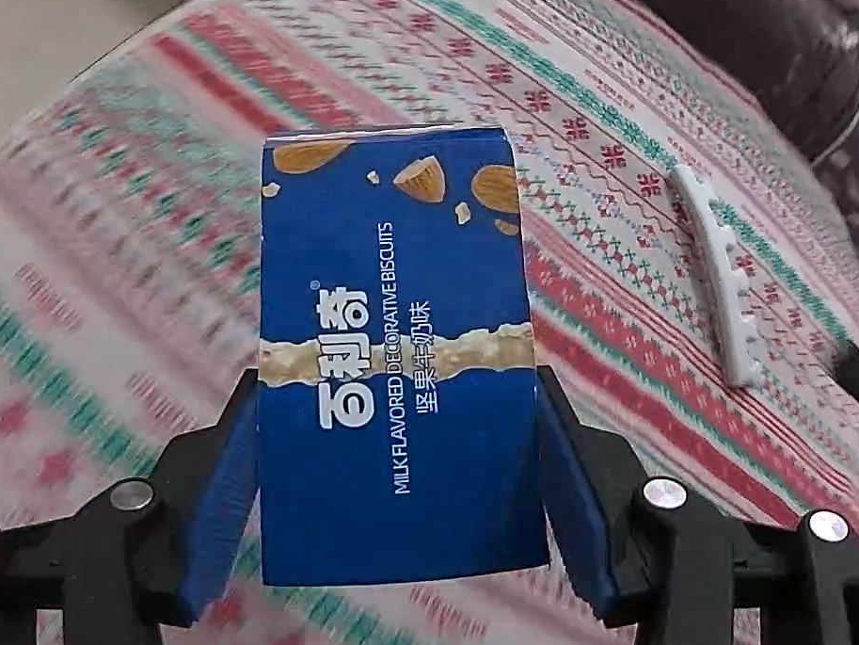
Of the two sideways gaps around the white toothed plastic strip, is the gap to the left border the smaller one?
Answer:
No.
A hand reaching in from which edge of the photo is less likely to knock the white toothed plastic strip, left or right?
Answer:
Left.
